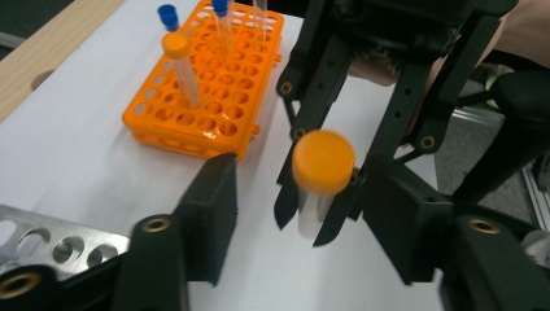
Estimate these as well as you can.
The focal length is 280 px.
Query: Estimate the distance from the camera to the orange cap seen at (323, 156). Answer in millimetres. Tell me briefly.
Result: Its depth is about 101 millimetres.
Query: Width across the orange cap seen at (323, 156), please. Answer in millimetres. Tell me briefly.
Result: Looks like 21 millimetres.
Query: What's the depth to the orange-capped tube seen at (177, 46)? Answer in millimetres. Tell me briefly.
Result: The orange-capped tube seen at (177, 46) sits about 219 millimetres away.
Query: what's the real distance the orange rack seen at (209, 131) to the orange-capped tube seen at (177, 46)
Answer in millimetres. Tell me briefly.
Result: It's about 86 millimetres.
